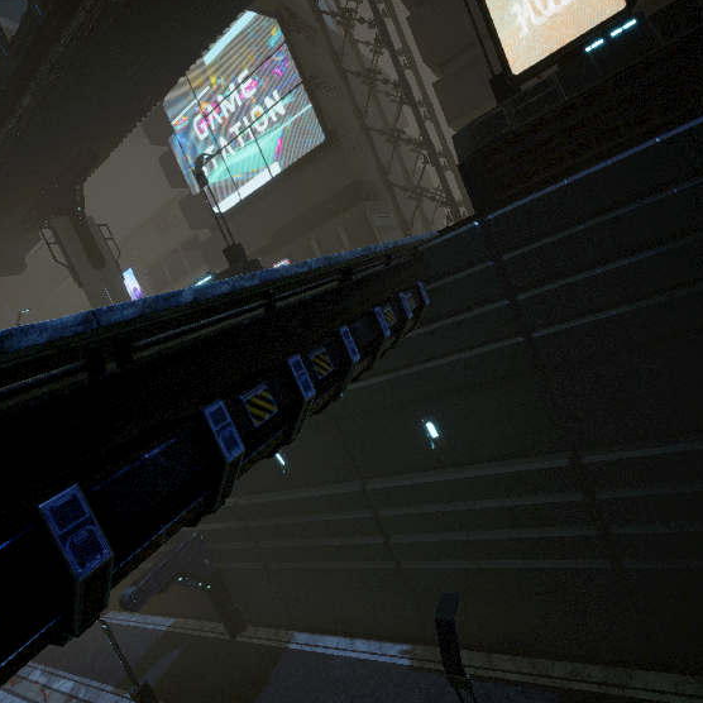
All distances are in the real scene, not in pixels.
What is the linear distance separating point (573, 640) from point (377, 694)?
603 centimetres

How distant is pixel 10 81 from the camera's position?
14.3 meters

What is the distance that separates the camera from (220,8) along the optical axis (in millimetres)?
14418

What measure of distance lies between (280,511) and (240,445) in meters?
12.2

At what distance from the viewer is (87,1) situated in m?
12.4

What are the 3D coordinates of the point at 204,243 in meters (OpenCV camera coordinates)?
(-9.80, -7.18, 26.13)

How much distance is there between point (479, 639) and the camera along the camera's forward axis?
509 inches

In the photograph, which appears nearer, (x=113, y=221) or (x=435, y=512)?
(x=435, y=512)

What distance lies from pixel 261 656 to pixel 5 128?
78.5 ft

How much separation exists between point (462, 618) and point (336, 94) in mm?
26091

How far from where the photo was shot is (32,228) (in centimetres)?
2235

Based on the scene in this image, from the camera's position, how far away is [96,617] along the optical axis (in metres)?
2.88

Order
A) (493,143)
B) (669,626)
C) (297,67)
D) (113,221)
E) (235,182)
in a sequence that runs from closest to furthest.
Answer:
1. (493,143)
2. (669,626)
3. (297,67)
4. (235,182)
5. (113,221)

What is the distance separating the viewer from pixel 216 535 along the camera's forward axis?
16.9m

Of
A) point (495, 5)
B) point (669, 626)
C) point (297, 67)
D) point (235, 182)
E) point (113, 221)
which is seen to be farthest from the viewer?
point (113, 221)

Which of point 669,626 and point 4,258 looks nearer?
point 669,626

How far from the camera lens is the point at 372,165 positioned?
76.9 feet

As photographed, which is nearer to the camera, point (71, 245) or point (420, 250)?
point (420, 250)

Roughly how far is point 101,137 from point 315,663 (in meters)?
24.2

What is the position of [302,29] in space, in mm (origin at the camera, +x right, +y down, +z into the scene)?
(-2755, -17997, 21929)

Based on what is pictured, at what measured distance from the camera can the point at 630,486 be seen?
31.3ft

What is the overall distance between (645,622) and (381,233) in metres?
17.8

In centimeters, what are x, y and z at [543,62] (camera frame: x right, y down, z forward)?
(418, -635, 889)
